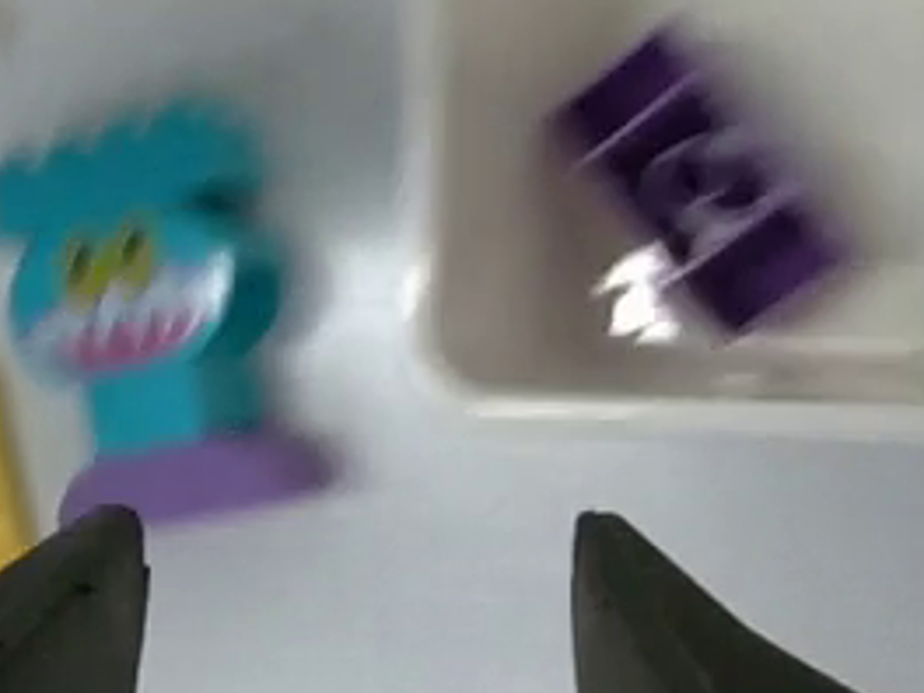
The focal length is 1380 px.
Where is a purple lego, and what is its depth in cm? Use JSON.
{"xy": [708, 180], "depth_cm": 27.5}
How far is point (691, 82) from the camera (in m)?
0.270
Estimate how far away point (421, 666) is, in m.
0.348
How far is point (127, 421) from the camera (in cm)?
33.7
